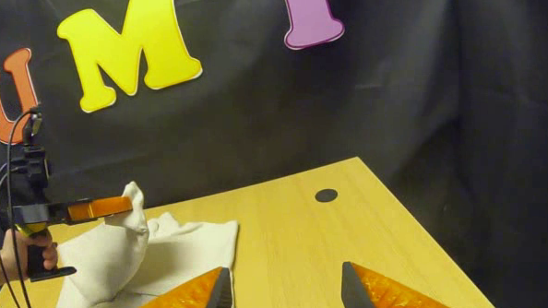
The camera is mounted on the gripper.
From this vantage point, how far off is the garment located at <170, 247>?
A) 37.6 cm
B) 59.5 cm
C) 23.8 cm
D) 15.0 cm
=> B) 59.5 cm
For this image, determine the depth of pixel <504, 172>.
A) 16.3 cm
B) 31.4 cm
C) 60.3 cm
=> C) 60.3 cm
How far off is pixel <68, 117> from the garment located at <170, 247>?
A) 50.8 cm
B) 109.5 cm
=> A) 50.8 cm
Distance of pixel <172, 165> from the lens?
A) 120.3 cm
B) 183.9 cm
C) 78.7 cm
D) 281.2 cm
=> C) 78.7 cm
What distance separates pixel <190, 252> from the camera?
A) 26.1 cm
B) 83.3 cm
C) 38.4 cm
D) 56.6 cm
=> D) 56.6 cm
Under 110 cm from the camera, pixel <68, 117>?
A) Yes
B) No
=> A) Yes
